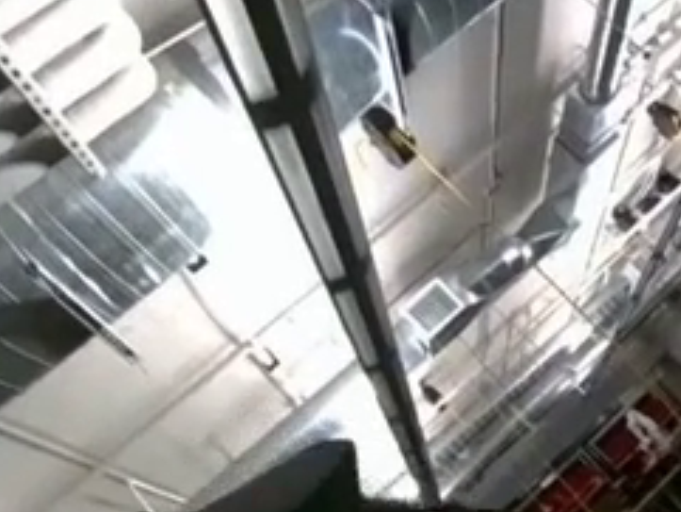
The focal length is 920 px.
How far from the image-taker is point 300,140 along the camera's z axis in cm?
273.4

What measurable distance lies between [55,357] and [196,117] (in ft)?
2.833

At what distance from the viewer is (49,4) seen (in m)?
2.285

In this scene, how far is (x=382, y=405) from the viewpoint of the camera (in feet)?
14.973

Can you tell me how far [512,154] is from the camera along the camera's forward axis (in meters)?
4.872

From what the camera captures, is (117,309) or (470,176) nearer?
(117,309)

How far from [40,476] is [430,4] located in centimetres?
263.5

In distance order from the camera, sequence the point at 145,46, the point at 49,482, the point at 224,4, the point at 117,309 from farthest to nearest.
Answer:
the point at 49,482
the point at 117,309
the point at 145,46
the point at 224,4

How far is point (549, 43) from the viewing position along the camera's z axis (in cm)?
441.3

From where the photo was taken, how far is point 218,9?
2292 mm

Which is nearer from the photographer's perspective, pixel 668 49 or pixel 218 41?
pixel 218 41

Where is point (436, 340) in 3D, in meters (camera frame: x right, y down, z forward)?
(0.539, 0.468, 5.058)

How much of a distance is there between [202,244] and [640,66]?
2804 millimetres

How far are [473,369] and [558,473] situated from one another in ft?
2.472

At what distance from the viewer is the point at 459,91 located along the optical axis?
4158 mm

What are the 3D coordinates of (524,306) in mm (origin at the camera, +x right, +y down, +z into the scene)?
(1030, 281, 5051)

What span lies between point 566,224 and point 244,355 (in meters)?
1.858

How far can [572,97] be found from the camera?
15.572ft

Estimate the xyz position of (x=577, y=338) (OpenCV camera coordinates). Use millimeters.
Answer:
(1306, 445, 4908)

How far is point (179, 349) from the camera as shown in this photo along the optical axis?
4253mm

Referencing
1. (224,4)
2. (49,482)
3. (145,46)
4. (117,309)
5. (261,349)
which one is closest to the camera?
(224,4)

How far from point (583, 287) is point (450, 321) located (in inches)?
29.82
